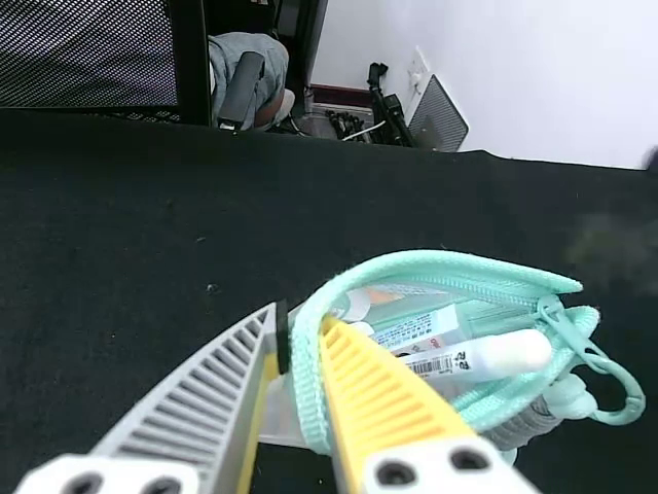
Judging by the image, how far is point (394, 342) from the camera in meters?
0.147

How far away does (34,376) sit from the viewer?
0.916ft

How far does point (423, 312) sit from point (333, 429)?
62 mm

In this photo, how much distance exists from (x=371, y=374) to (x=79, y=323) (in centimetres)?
26.0

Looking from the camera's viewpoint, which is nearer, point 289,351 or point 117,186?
point 289,351

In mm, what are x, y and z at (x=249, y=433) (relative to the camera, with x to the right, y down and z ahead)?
(-15, 41, 100)

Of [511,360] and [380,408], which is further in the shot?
[511,360]

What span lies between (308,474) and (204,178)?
0.234 metres

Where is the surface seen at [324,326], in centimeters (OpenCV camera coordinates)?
(0.2, 2.3, 12.5)

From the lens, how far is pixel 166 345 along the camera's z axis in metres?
0.305

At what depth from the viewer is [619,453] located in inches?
12.62

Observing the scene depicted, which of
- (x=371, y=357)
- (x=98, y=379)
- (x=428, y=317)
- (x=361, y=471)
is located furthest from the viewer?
(x=98, y=379)

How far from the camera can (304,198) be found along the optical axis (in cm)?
39.5

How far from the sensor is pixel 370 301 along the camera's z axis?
0.148 m

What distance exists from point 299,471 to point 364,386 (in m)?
0.208

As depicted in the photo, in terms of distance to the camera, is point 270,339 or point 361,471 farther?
point 270,339

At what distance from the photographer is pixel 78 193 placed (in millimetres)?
351

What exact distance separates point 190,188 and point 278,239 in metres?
0.082

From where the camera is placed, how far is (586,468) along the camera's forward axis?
0.312 meters

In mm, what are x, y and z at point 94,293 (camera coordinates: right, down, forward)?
(-150, 35, 314)

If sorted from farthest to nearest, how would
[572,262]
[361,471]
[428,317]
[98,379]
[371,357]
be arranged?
[572,262], [98,379], [428,317], [371,357], [361,471]

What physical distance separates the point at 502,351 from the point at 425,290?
0.029 metres

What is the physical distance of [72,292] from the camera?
0.311 metres
